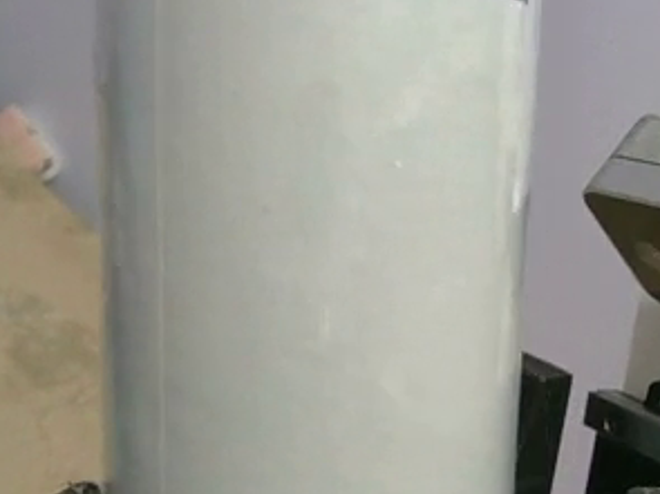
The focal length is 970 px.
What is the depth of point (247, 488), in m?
0.118
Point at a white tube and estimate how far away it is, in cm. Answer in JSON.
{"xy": [318, 74], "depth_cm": 10.9}
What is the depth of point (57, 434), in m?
0.575
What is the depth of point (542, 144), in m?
0.693
